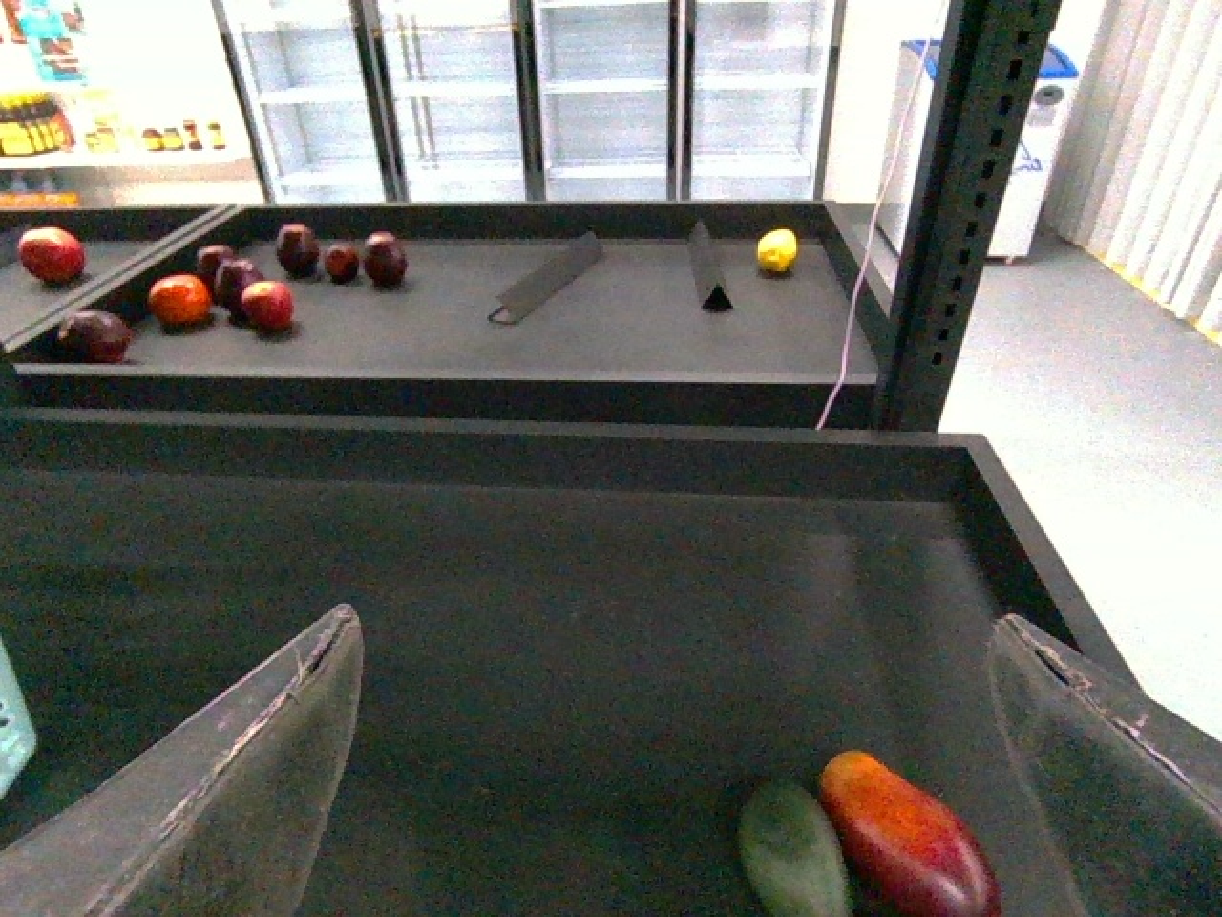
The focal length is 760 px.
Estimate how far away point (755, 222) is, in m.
1.494
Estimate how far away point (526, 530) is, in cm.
76.4
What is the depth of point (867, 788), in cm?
46.6
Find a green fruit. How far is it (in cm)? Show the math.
Location: (787, 835)
Endpoints: (745, 865), (838, 842)
Size in the image = √((838 - 745)² + (865 - 842)²) = 96 px
Real size ≈ 5.6 cm
Depth = focal length · real size / size in the image = 760 · 5.6 / 96 = 44.3 cm
